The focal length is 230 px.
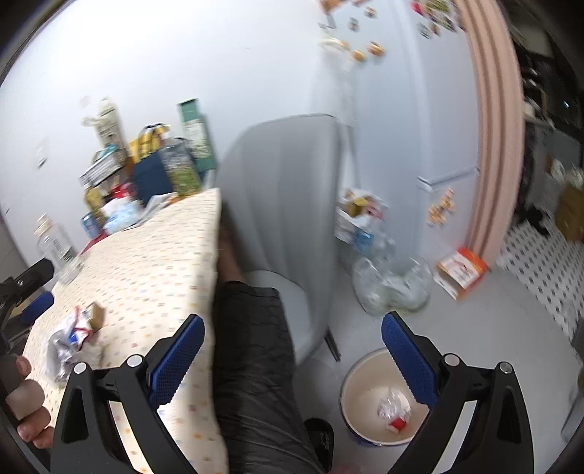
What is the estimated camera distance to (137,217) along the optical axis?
60.5 centimetres

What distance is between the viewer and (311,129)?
424mm

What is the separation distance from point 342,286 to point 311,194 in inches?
33.35

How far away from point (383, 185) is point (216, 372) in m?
1.029

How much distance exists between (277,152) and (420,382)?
584 millimetres

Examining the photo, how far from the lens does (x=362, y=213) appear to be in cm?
114.0

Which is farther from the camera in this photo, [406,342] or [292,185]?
[292,185]

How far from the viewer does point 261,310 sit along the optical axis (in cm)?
54.6

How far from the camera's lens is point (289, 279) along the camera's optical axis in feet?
2.289

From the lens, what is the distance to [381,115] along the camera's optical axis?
0.768 metres

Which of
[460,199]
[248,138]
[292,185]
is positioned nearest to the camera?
[292,185]

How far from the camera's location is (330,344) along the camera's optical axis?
0.757m

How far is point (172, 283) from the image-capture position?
30.9cm

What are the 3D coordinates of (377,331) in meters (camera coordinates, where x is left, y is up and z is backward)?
(-0.388, -0.368, -0.923)

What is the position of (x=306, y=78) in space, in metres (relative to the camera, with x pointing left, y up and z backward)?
(-0.069, 0.845, -0.865)

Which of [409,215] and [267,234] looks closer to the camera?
[267,234]

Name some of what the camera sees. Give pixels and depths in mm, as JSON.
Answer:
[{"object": "dark-clothed leg", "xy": [252, 350], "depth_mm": 402}, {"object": "crumpled wrapper", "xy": [391, 405], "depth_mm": 496}]

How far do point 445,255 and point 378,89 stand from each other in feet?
2.880
